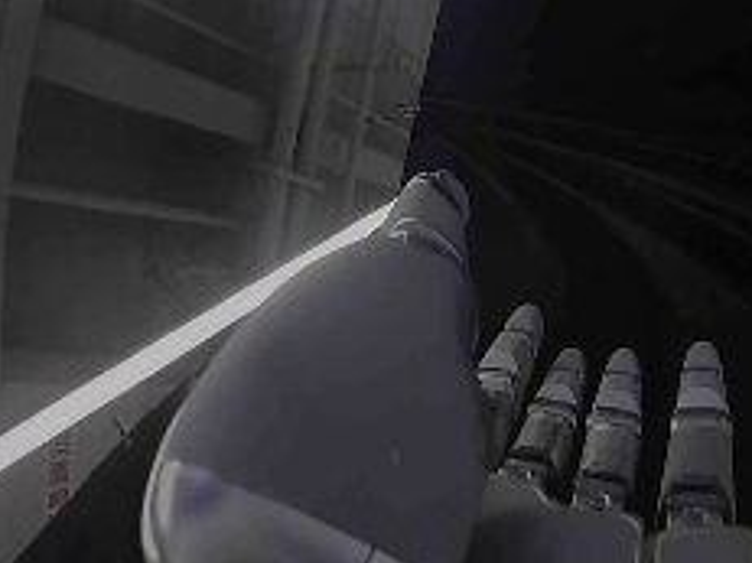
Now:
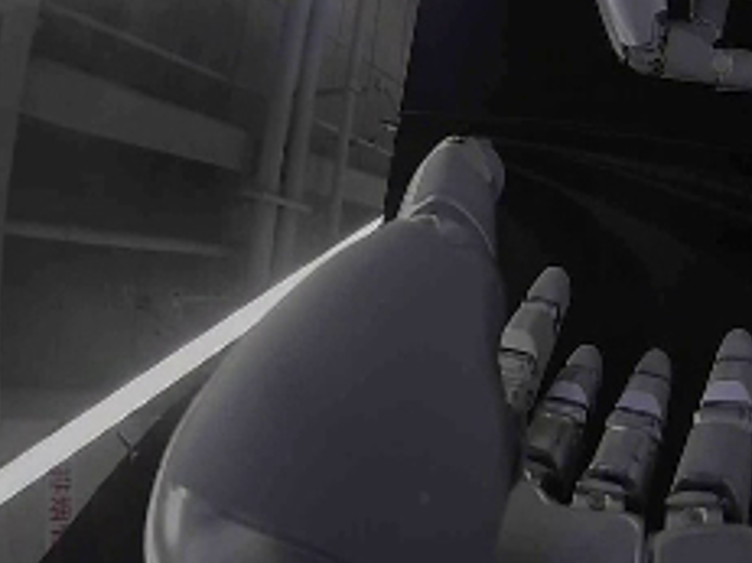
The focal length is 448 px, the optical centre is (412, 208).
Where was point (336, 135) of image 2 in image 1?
[354, 111]
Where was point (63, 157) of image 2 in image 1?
[73, 121]
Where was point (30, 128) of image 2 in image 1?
[40, 91]
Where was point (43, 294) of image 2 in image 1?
[50, 258]
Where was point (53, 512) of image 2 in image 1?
[51, 487]
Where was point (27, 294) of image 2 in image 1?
[34, 257]
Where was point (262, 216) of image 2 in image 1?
[274, 191]
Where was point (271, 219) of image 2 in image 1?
[283, 195]
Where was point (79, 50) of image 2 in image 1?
[93, 13]
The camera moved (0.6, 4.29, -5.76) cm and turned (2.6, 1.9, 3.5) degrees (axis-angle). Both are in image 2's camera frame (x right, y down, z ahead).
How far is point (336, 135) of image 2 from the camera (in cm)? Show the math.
In image 1: (354, 111)
Lens distortion: too large to triangulate
Depth by eye ~ 256.5 cm
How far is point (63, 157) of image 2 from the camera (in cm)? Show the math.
In image 1: (73, 121)
Lens distortion: too large to triangulate
Depth by eye ~ 171.8 cm
